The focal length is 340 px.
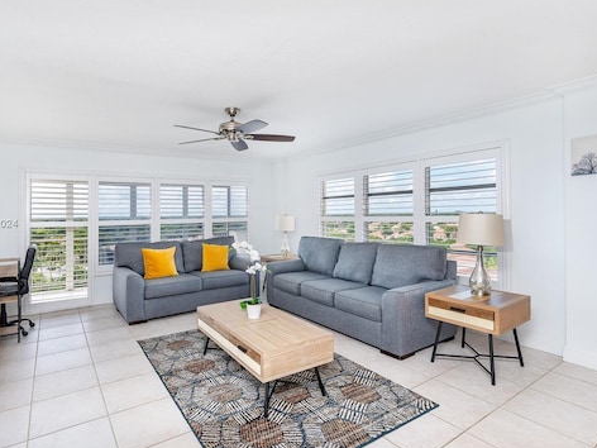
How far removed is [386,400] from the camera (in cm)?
255

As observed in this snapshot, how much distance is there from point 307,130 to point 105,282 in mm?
3737

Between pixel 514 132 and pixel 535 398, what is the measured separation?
2.47 meters

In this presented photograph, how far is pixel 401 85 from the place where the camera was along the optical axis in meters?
3.10

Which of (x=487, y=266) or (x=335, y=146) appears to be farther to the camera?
(x=335, y=146)

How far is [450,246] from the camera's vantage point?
13.8 feet

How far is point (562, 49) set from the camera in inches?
102

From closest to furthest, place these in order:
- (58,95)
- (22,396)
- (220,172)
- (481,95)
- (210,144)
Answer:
(22,396)
(58,95)
(481,95)
(210,144)
(220,172)

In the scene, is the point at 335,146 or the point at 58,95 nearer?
the point at 58,95

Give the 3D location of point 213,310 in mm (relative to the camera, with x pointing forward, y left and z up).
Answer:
(3159, 831, -828)

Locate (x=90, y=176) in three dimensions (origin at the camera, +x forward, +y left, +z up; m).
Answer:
(4.77, 3.15, 0.71)

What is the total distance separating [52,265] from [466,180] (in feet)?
18.1

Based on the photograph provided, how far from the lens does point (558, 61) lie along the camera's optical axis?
2.78 meters

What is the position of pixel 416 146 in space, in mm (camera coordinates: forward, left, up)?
(4511, -1462, 987)

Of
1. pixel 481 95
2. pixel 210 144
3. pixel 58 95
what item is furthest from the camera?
pixel 210 144

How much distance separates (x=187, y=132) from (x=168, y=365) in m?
2.82

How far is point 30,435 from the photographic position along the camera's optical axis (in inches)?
75.4

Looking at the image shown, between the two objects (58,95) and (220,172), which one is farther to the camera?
(220,172)

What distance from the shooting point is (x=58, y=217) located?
4520mm

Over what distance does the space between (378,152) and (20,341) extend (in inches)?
196

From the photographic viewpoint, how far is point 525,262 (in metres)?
3.68

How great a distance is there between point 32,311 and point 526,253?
19.7 ft

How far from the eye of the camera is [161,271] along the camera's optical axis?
4.55m
